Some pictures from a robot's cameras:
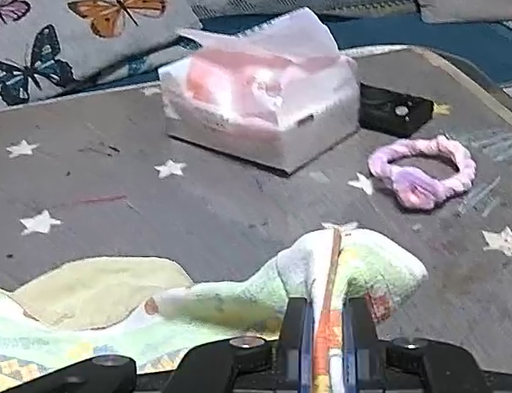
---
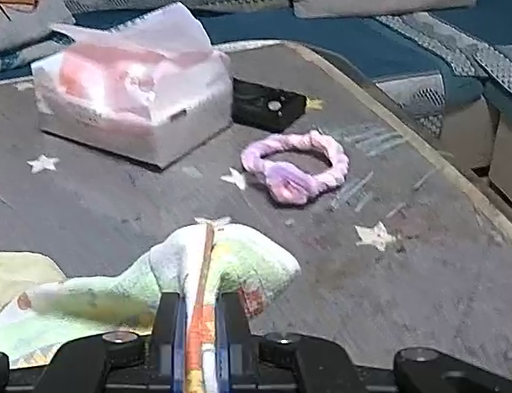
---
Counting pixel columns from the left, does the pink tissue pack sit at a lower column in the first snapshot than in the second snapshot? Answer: no
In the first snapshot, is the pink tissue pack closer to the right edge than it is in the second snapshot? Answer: yes
